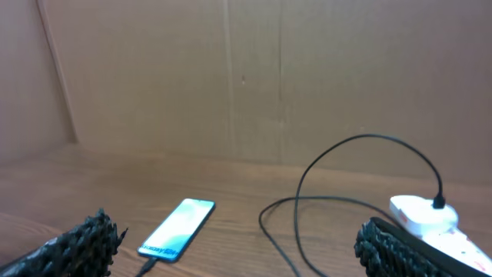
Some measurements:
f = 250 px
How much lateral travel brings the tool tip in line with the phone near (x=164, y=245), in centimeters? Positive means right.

-13.2

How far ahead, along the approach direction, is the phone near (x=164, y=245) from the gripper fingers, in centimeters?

22.7

